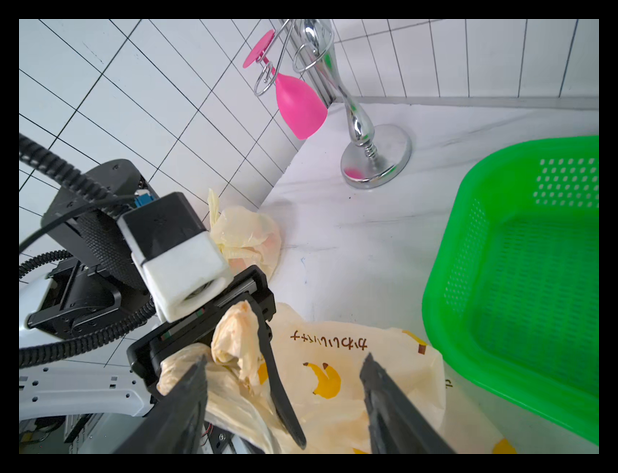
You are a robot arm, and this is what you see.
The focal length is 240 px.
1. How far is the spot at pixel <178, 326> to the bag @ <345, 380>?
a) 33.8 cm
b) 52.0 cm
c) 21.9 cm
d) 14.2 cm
d
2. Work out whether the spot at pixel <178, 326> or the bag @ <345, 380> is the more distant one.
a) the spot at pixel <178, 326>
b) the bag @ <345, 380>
b
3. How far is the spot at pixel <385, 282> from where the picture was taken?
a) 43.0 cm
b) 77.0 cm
a
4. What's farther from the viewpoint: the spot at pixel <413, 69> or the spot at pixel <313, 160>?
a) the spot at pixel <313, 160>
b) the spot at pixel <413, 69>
a
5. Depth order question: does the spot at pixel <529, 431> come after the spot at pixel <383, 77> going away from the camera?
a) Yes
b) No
b
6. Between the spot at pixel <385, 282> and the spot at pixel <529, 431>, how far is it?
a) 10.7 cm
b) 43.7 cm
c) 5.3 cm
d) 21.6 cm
d
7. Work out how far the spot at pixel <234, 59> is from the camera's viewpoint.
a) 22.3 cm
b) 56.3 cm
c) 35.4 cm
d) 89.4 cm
b
